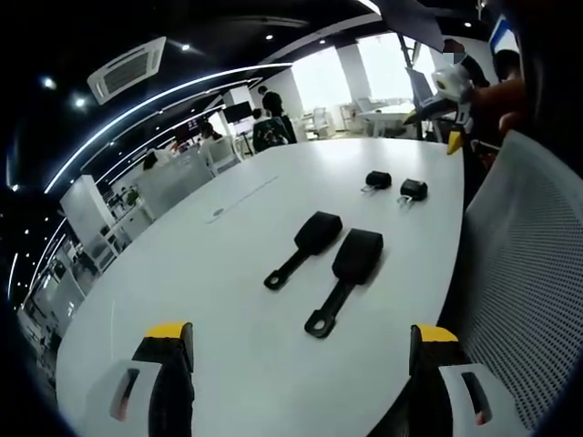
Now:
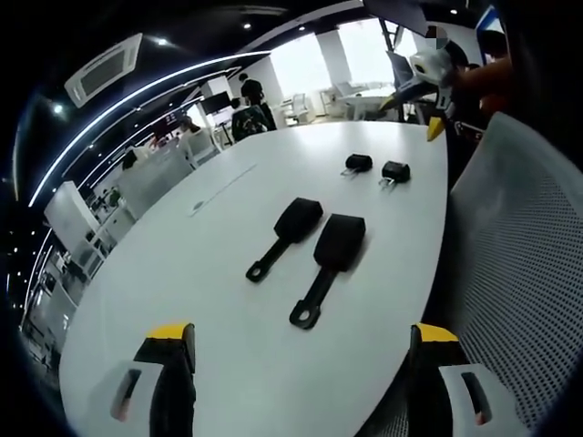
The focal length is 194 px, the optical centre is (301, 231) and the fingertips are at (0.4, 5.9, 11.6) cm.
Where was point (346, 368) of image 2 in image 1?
[356, 376]
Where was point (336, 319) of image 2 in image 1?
[351, 330]
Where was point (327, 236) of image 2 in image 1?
[346, 250]
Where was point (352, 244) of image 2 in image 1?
[370, 259]
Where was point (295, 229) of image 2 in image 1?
[315, 242]
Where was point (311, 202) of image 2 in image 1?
[331, 216]
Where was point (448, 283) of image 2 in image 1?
[461, 299]
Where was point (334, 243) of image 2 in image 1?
[352, 257]
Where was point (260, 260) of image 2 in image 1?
[278, 269]
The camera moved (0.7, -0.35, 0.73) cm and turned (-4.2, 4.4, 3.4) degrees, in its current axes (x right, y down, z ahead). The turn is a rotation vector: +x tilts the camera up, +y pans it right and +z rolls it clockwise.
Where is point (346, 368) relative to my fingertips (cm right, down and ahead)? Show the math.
In image 1: (356, 376)
Lens distortion: too large to triangulate
Depth by eye ≈ 14.6 cm
Right of the camera ≈ 4.3 cm
Down from the camera ≈ 12.8 cm
Offset = (right, down, depth) - fingertips = (4.3, 12.8, 14.6) - (0.4, 5.9, 11.6) = (3.9, 6.9, 3.0) cm
Between the fingers? no
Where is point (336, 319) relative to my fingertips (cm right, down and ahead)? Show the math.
In image 1: (351, 330)
Lens distortion: too large to triangulate
Depth by eye ≈ 18.7 cm
Right of the camera ≈ 3.7 cm
Down from the camera ≈ 9.2 cm
Offset = (right, down, depth) - fingertips = (3.7, 9.2, 18.7) - (0.4, 5.9, 11.6) = (3.3, 3.3, 7.1) cm
Between the fingers? no
